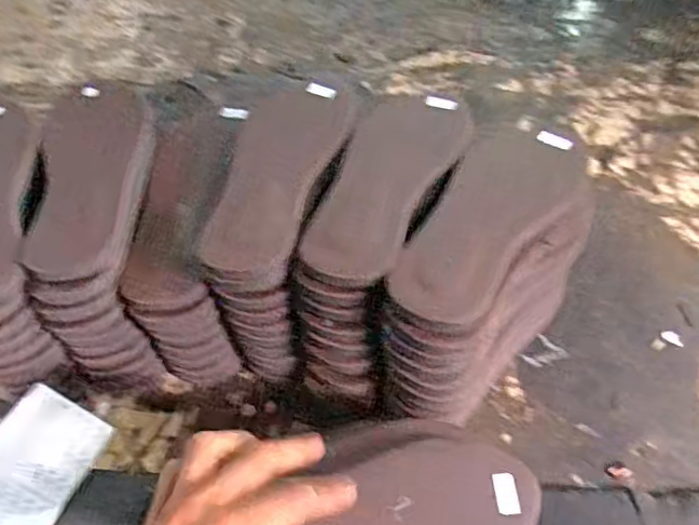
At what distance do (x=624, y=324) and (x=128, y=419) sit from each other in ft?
1.520

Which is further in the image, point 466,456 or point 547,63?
point 547,63

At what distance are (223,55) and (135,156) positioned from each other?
1.218 feet

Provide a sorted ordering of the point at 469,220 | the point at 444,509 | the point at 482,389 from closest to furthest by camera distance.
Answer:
the point at 444,509 → the point at 469,220 → the point at 482,389

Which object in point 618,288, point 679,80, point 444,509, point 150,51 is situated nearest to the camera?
point 444,509

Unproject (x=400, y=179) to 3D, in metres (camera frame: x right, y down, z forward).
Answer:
(0.041, -0.066, 0.496)

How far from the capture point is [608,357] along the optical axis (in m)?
0.561

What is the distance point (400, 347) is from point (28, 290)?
0.949ft

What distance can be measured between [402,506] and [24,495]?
0.313 metres

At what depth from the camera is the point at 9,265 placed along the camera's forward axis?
0.477 m

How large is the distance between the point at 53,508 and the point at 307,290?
277 mm

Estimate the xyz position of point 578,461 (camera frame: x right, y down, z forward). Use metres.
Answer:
(0.188, 0.163, 0.507)

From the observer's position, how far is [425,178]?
0.498 meters

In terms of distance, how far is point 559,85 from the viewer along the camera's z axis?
0.757 metres

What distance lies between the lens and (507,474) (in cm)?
41.1

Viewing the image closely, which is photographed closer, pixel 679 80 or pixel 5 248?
pixel 5 248

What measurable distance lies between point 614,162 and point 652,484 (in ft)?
1.139

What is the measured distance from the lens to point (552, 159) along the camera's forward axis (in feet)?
1.656

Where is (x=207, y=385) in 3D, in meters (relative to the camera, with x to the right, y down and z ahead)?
(-0.133, 0.115, 0.579)

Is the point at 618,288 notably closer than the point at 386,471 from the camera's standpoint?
No

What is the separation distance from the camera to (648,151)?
27.07 inches

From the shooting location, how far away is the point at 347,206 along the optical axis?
47.8 centimetres

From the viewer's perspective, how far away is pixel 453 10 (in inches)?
34.37
